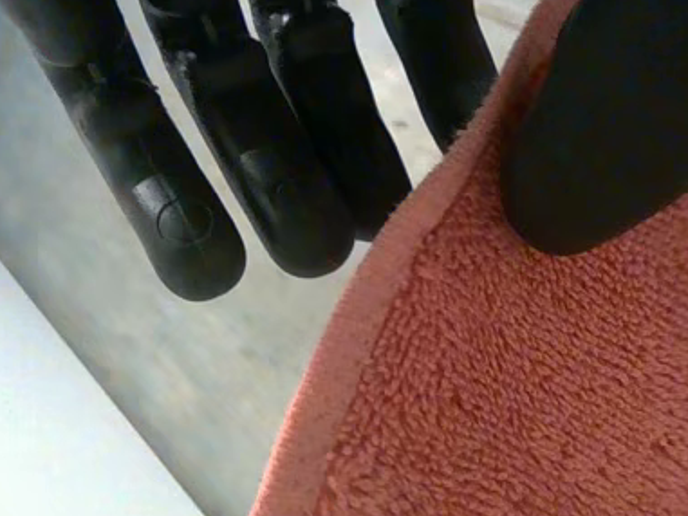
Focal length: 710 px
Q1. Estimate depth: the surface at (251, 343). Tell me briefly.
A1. Looks like 0.727 m.

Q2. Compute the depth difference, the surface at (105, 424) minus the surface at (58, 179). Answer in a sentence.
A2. I'd say -0.218 m.

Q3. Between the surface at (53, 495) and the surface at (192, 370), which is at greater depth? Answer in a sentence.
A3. That's the surface at (192, 370).

